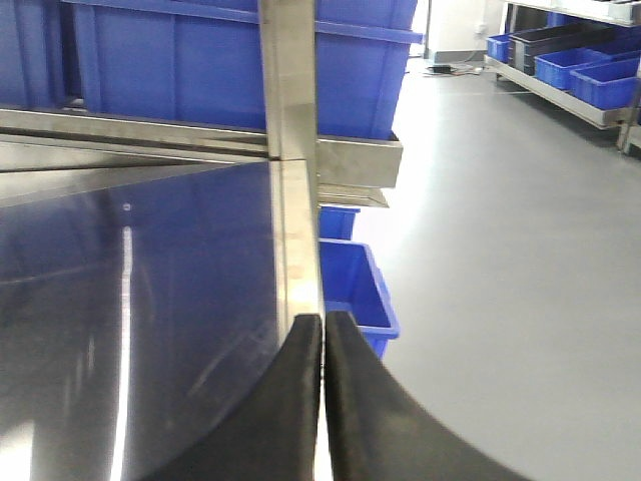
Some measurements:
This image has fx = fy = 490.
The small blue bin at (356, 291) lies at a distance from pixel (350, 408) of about 122 cm.
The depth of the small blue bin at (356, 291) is 128 cm.
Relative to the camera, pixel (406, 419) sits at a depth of 7 cm.
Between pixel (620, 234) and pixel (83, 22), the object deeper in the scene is pixel (620, 234).
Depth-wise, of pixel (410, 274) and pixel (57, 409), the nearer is pixel (57, 409).
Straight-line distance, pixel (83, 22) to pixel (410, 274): 139 cm.
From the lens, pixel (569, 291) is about 171 cm away.
